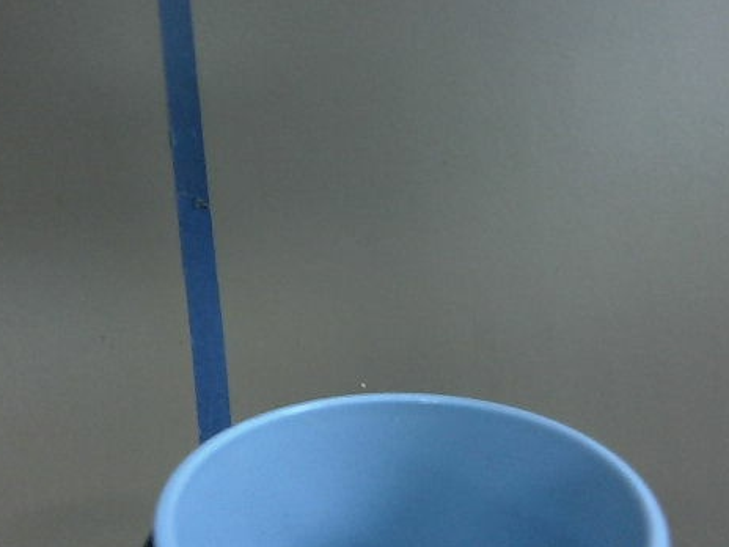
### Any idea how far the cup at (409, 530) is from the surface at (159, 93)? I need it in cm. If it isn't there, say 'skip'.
They're about 15.3 centimetres apart.

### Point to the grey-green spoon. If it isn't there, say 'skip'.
skip

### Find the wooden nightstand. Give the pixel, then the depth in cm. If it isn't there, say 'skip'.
skip

